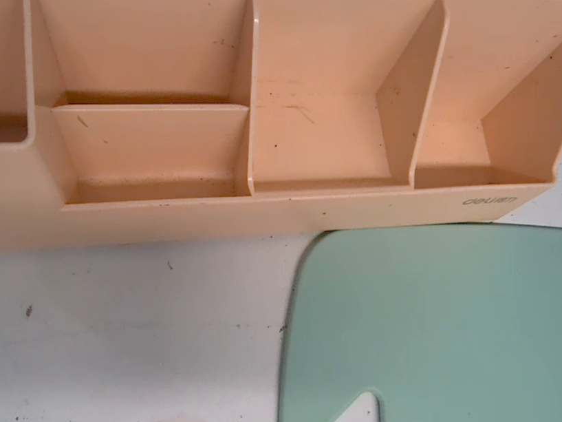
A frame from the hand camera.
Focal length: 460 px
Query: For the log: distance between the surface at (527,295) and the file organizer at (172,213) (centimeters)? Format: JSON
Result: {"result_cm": 21.5}
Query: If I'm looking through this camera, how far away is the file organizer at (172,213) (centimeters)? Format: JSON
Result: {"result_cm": 20.8}
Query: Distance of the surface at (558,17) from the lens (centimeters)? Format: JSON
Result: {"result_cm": 23.4}
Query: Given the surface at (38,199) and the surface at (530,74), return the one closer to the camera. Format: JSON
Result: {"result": "surface at (38,199)"}
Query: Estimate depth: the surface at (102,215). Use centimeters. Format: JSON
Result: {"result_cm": 20.0}
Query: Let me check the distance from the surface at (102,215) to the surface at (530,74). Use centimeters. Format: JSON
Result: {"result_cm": 23.5}
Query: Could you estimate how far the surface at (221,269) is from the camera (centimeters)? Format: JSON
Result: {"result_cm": 24.3}
